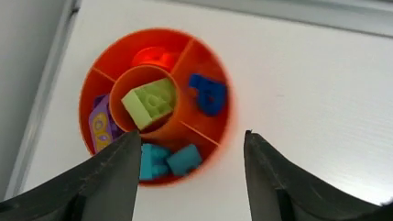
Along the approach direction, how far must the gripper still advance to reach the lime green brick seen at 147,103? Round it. 11 centimeters
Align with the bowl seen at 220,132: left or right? right
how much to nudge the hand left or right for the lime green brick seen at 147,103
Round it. 4 centimeters to the left
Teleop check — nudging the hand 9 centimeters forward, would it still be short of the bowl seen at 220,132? yep
